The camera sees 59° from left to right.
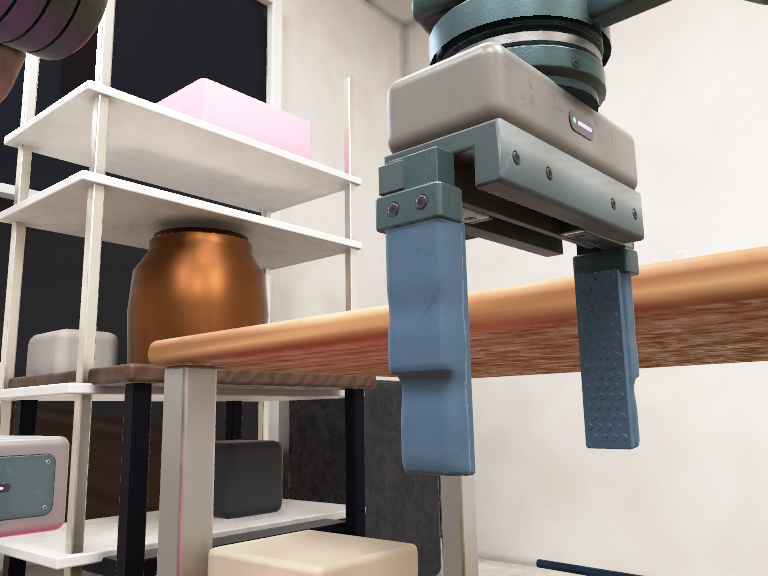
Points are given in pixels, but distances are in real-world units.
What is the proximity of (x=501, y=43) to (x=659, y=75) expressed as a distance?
9.818 ft

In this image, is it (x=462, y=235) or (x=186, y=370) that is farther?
(x=186, y=370)

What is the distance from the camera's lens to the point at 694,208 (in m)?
2.728

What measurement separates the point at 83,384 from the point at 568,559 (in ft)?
7.164

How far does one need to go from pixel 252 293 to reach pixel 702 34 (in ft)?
7.086

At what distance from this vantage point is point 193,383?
3.327ft

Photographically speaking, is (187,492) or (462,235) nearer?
(462,235)

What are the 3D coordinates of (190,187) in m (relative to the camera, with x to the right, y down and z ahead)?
(-0.671, -0.349, 2.371)

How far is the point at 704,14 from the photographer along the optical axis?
2800 mm

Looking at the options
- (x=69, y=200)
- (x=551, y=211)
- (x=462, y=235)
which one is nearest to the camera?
(x=462, y=235)

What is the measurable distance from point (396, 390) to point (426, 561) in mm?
698

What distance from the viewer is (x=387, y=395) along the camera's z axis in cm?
270.2

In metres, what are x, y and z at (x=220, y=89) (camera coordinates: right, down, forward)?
(-0.494, -0.599, 2.063)

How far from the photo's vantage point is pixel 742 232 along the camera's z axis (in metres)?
2.601

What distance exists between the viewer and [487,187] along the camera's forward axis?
0.208m

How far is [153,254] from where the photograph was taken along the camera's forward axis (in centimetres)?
189.6

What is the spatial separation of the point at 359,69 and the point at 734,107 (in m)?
1.789

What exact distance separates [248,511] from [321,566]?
4.105ft

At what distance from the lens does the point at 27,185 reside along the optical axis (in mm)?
1969

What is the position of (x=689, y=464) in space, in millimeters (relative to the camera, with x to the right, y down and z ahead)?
(1171, 676, 2619)

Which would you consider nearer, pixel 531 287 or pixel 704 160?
pixel 531 287

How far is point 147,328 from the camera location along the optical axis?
71.78 inches

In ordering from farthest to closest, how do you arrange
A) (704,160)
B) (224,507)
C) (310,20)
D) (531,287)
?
1. (310,20)
2. (704,160)
3. (224,507)
4. (531,287)
